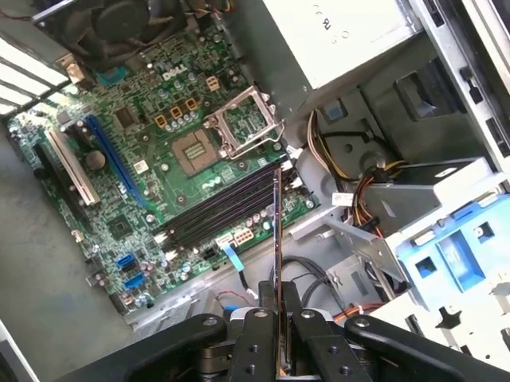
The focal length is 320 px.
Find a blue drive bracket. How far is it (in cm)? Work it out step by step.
Position in the image: (464, 251)
Endpoints: (445, 219), (482, 282)
Apparent size = √((482 − 445)² + (282 − 219)²) = 73 px
Real size ≈ 4.5 cm
Depth = focal length × real size ÷ apparent size = 320 × 4.5 ÷ 73 = 19.7 cm
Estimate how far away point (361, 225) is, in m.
0.322
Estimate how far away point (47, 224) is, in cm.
31.3
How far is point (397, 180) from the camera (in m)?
0.276
